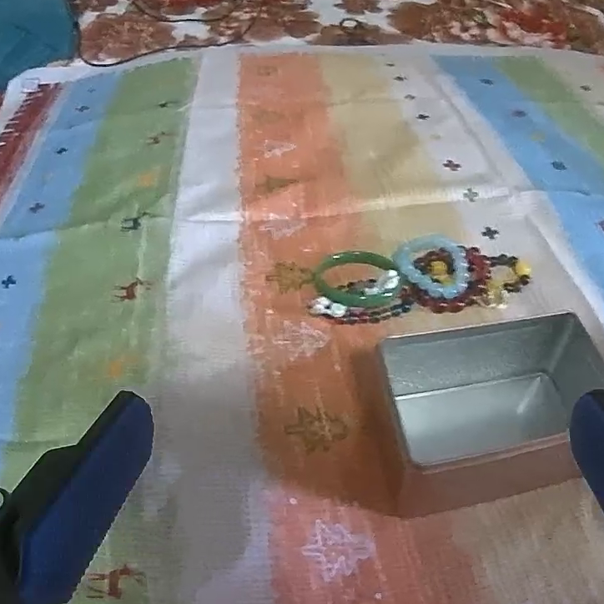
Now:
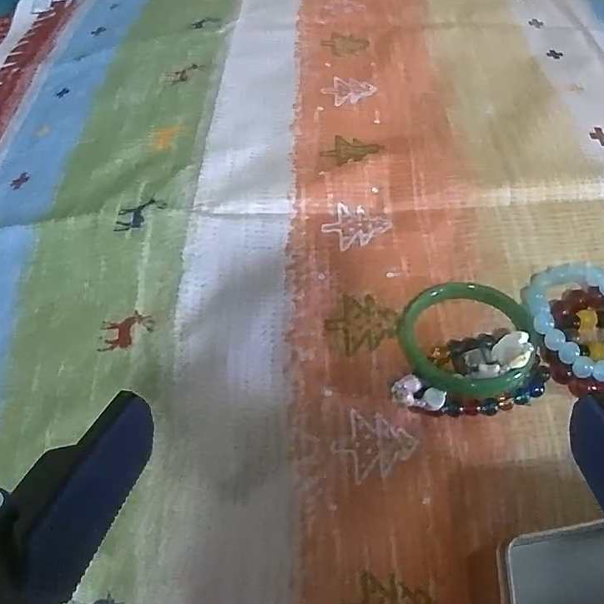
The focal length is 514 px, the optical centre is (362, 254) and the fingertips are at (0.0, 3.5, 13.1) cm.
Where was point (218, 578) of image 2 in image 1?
[202, 418]
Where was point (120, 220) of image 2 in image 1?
[124, 225]
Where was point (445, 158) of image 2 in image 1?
[340, 185]
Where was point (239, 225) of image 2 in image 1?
[206, 226]
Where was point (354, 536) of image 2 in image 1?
[292, 388]
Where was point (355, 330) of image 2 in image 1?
[285, 280]
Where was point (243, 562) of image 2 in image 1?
[218, 407]
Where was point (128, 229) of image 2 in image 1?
[130, 230]
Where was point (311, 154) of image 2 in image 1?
[250, 186]
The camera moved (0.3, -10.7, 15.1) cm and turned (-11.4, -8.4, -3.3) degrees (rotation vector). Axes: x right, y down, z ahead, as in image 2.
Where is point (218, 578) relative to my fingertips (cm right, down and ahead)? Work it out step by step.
In image 1: (202, 418)
Lens distortion: too large to triangulate
Estimated depth ≈ 19.2 cm
Right of the camera ≈ -6.5 cm
Down from the camera ≈ 14.6 cm
Offset = (right, down, depth) - fingertips = (-6.5, 14.6, 19.2) - (0.0, 3.5, 13.1) = (-6.5, 11.1, 6.1) cm
Between the fingers? no
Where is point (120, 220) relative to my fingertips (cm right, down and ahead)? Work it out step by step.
In image 1: (124, 225)
Lens distortion: large, but it has little effect on this depth
Without the rotation = (124, 225) rotated by (11.4, 8.4, 3.3) degrees = (209, 113)
Shift in y = 113 - 220 = -107 px
Pixels from centre = 113 - 254 = -141 px
Depth = (focal length × move down - pixels from centre × move ahead) / shift = (514 × (-10.7) - (-141) × 15.1) / (-107) = (-5499.8 - (-2129.1)) / (-107) = -3370.7 / (-107) = 31.5 cm
Right of the camera ≈ -16.1 cm
Down from the camera ≈ -2.3 cm
Offset = (right, down, depth) - fingertips = (-16.1, -2.3, 31.5) - (0.0, 3.5, 13.1) = (-16.1, -5.8, 18.4) cm
Between the fingers? no
